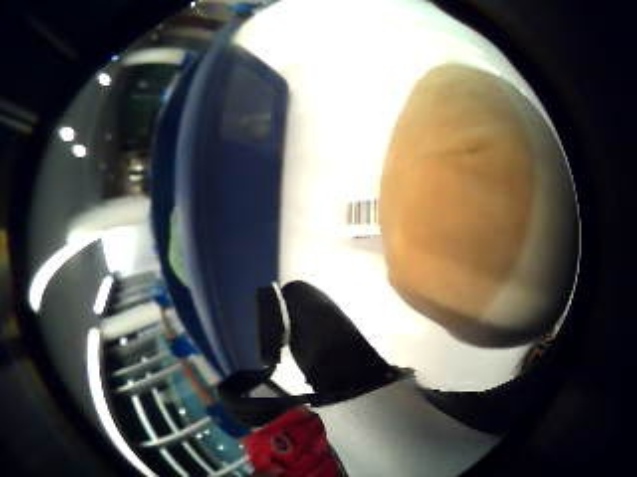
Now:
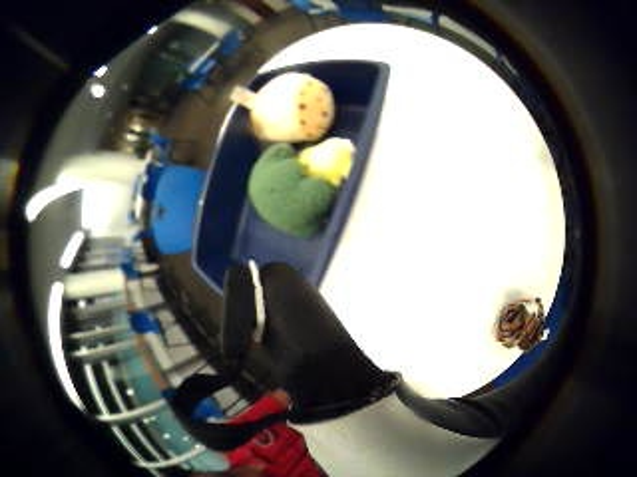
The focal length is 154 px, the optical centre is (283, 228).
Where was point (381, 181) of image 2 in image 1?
[327, 195]
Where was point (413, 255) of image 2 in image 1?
[397, 303]
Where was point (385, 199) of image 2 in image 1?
[338, 224]
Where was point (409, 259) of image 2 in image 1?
[391, 308]
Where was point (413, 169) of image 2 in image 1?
[378, 158]
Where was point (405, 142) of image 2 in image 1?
[354, 113]
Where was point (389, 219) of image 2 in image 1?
[350, 254]
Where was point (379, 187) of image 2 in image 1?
[325, 206]
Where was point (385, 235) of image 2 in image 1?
[348, 278]
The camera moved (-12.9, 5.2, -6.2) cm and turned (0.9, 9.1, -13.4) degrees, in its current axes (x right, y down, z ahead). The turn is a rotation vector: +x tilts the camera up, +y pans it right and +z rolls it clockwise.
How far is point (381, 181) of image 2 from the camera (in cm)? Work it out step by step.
Match in image 1: (327, 195)
Lens distortion: too large to triangulate
Depth ≈ 21.2 cm
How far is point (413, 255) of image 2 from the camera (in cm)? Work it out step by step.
Match in image 1: (397, 303)
Lens distortion: too large to triangulate
Depth ≈ 18.9 cm
